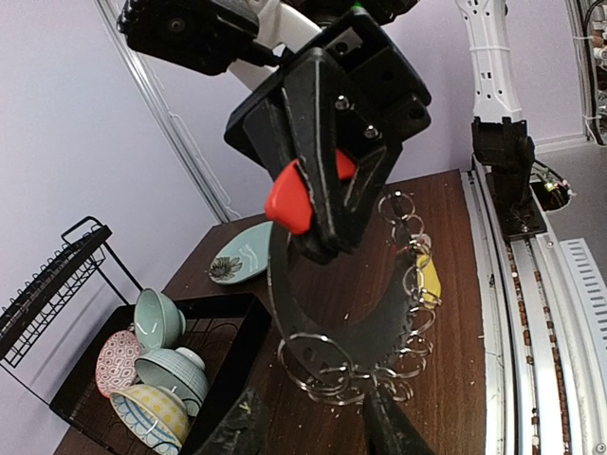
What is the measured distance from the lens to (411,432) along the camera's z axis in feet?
0.210

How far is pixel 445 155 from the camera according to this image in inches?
25.00

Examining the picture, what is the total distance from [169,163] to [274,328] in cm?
60.4

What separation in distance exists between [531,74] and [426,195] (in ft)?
1.142

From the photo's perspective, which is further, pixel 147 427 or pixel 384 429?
pixel 147 427

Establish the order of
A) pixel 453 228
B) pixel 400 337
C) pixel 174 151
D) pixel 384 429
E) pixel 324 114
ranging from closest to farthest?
pixel 384 429, pixel 324 114, pixel 400 337, pixel 453 228, pixel 174 151

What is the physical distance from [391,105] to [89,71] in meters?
0.835

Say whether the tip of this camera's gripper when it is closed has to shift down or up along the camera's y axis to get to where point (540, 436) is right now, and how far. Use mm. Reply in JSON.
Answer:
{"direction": "down", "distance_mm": 126}

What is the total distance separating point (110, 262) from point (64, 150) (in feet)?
0.917

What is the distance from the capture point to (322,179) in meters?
0.110

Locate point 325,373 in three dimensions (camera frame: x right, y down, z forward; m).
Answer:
(0.004, 0.041, 0.090)

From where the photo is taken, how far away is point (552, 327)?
275mm

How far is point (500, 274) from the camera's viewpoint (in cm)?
36.9

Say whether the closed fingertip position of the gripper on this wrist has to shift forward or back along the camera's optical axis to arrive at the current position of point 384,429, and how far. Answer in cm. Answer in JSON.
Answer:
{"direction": "back", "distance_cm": 2.4}

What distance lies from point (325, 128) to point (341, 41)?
0.051m

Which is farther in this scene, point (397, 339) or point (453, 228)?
point (453, 228)

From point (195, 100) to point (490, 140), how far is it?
715 mm

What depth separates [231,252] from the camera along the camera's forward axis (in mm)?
704

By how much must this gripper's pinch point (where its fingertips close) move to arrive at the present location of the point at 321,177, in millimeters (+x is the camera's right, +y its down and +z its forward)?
(2, -73, 16)

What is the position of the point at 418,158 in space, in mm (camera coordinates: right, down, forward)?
(232, -171, 659)

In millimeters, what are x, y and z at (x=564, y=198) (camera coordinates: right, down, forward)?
(406, -62, 402)

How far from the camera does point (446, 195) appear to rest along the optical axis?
56.0 cm

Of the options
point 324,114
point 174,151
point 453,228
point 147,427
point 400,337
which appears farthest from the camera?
point 174,151

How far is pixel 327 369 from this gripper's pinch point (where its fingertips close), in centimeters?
1.3

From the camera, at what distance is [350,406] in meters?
0.314

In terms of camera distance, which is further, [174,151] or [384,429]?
[174,151]

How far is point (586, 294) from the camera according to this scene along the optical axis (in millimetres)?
273
